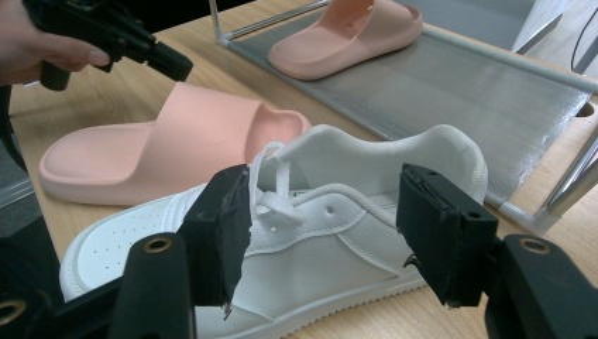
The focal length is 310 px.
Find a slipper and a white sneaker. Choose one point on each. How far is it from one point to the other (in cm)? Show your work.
Slipper: at (126, 164), depth ≈ 27.4 cm
White sneaker: at (326, 253), depth ≈ 16.2 cm
Difference across the image ≈ 17.6 cm
Depth difference = 27.4 - 16.2 = 11.2 cm
Distance = √(difference across the image² + depth difference²) = √(17.6² + 11.2²) = 20.9 cm
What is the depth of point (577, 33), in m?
1.820
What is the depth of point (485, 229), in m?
0.069
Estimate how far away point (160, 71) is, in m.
0.315
